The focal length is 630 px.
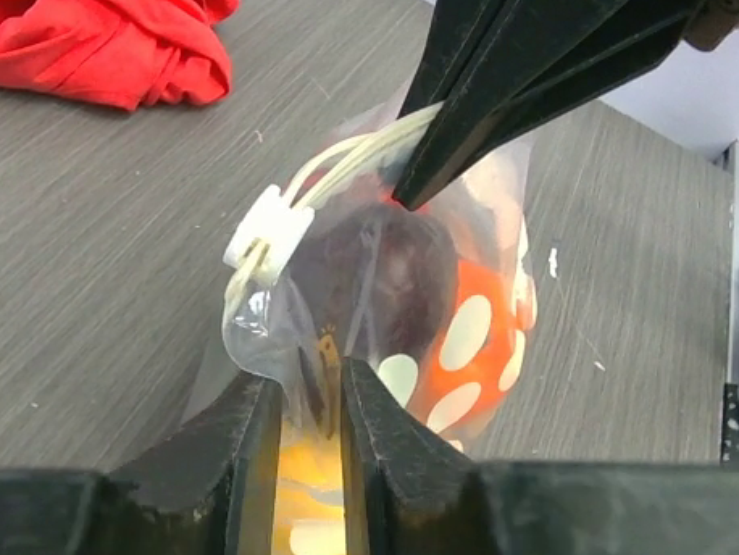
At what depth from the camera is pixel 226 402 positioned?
108 millimetres

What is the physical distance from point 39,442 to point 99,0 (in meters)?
0.296

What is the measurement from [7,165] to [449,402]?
318 mm

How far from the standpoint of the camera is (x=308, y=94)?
53.0 centimetres

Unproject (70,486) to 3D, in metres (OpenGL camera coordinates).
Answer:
(-0.019, -0.013, -0.037)

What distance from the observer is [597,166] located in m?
0.615

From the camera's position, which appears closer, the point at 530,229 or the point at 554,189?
the point at 530,229

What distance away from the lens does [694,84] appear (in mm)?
726

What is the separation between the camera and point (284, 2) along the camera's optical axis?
1.983 ft

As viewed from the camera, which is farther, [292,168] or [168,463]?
[292,168]

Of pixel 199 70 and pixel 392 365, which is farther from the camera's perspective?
pixel 199 70

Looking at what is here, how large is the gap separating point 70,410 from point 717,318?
49.4 centimetres

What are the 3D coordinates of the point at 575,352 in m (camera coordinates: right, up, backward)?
(0.144, -0.053, -0.457)

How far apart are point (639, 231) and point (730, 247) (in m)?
0.103

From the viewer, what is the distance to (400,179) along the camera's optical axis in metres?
0.168

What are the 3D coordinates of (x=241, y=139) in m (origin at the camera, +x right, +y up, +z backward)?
(-0.096, 0.103, -0.469)

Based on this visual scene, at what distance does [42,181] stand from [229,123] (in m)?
0.146

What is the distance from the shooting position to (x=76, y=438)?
11.74 inches

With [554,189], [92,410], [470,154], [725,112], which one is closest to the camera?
[470,154]

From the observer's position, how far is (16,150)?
389 mm

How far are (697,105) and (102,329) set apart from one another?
688 mm

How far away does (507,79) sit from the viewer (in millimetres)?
138

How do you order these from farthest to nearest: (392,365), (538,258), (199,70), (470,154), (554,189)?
1. (554,189)
2. (538,258)
3. (199,70)
4. (392,365)
5. (470,154)
